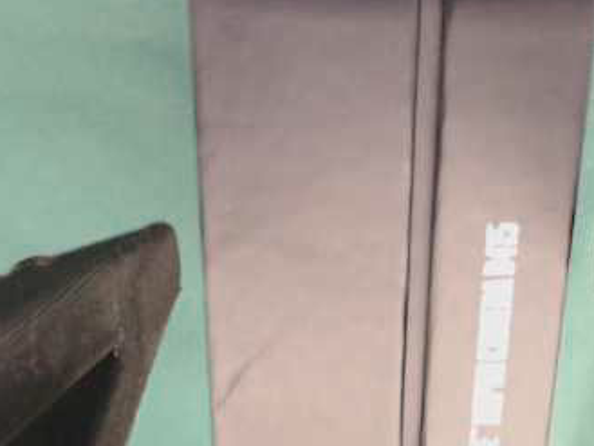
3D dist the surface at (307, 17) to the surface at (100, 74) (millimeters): 107
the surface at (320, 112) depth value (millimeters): 152
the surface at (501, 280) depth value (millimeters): 162
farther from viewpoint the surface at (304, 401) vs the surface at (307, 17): surface at (304, 401)
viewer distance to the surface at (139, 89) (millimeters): 245
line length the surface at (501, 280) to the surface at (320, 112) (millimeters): 35
